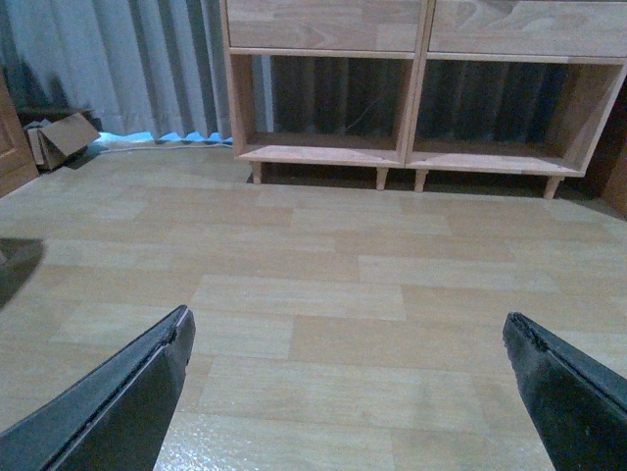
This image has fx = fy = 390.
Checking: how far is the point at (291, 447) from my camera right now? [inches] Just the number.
24
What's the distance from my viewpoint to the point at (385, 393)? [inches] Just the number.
27
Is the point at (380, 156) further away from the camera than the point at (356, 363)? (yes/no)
Yes.
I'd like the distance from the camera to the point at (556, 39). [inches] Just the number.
45
